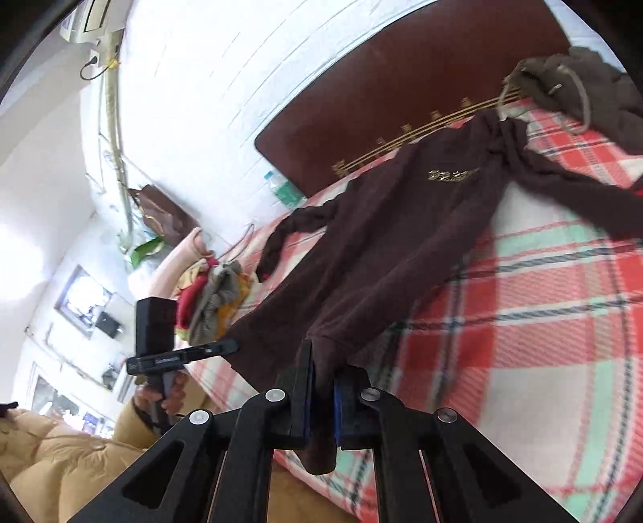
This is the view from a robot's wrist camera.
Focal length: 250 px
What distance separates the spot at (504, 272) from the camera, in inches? 6.1 in
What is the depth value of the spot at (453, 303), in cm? 17.6 cm
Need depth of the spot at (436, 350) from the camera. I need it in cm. 16.7 cm
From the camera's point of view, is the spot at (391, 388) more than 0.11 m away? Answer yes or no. yes
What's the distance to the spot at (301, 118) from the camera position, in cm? 50.8 cm
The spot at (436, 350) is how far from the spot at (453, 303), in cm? 3.9 cm
